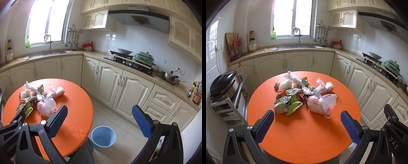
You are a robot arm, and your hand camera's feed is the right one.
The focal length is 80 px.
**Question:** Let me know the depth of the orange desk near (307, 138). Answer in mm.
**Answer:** I'd say 213 millimetres.

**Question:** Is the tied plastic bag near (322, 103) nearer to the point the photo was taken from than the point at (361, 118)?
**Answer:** yes

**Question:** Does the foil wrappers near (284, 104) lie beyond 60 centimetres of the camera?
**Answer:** no

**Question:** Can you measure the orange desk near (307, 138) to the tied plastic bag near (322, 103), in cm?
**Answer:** The distance is about 13.2 centimetres.

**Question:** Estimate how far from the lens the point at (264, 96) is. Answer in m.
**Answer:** Estimated at 0.352 metres.

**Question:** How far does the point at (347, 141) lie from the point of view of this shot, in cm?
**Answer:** Roughly 19.9 centimetres from the viewpoint.

